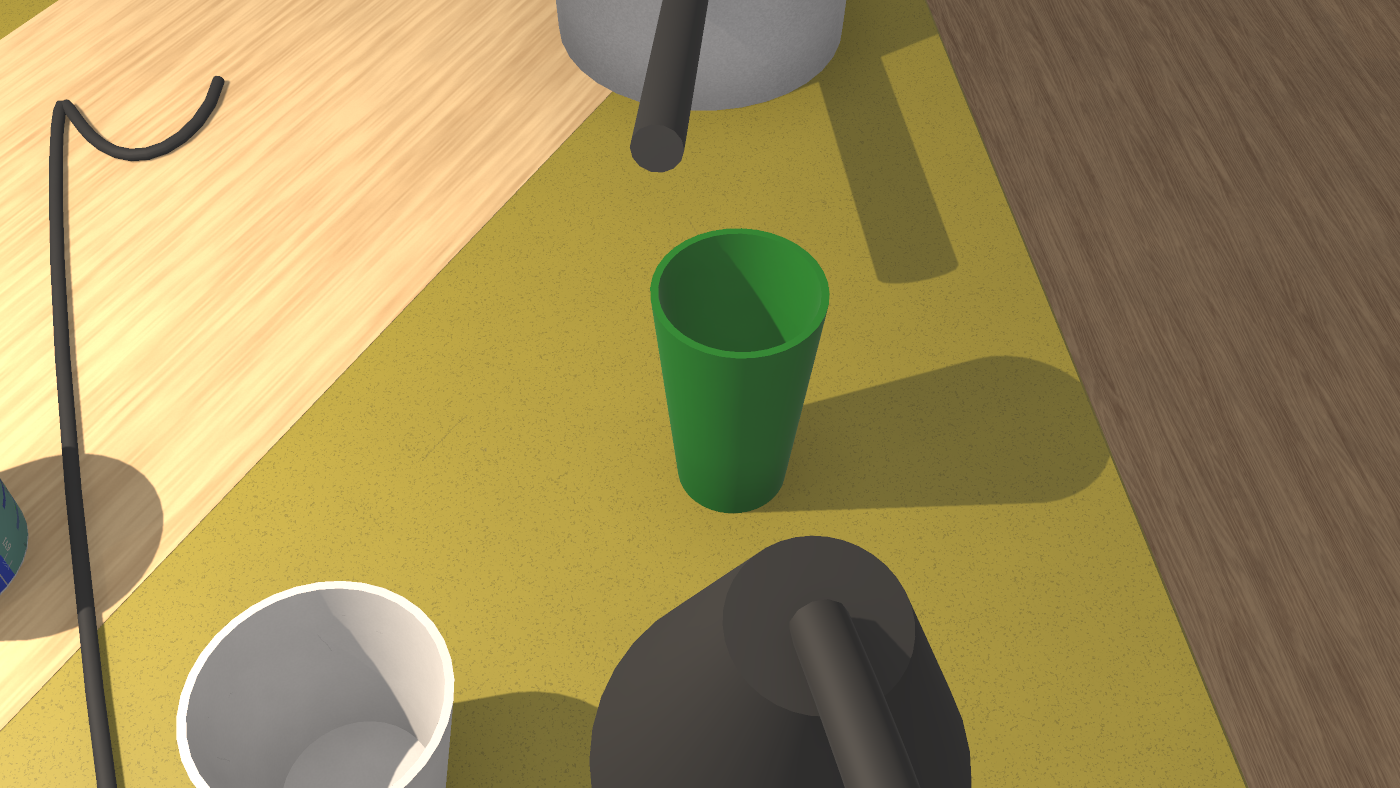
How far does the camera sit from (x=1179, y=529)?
1.687m

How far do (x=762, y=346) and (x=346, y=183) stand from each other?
26.7cm

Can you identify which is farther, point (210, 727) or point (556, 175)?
point (556, 175)

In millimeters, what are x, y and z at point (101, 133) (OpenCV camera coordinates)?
(-318, -139, 727)

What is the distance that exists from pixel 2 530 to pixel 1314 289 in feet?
6.020

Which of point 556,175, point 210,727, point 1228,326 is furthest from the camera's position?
point 1228,326

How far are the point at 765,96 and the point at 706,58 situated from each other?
0.046 metres

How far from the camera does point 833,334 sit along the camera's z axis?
64.1 cm

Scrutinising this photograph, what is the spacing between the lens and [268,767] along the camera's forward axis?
484 millimetres

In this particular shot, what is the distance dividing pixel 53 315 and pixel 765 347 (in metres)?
0.337

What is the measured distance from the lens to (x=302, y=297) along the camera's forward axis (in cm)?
65.3

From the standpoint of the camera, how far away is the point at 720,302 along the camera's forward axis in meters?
0.548

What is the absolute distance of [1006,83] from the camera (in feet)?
7.355

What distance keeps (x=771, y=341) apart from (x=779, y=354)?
71mm

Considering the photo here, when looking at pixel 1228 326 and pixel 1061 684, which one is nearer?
pixel 1061 684

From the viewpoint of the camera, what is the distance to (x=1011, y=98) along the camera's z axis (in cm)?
221.7

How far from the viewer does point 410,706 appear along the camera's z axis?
0.495 metres

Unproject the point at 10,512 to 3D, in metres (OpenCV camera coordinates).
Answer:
(-0.275, 0.047, 0.545)

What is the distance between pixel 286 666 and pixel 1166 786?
0.320 metres

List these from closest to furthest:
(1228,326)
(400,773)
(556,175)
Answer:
(400,773) < (556,175) < (1228,326)

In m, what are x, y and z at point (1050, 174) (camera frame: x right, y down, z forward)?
(0.539, -0.337, 2.101)

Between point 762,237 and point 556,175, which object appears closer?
point 762,237

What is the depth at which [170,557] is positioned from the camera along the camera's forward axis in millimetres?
560
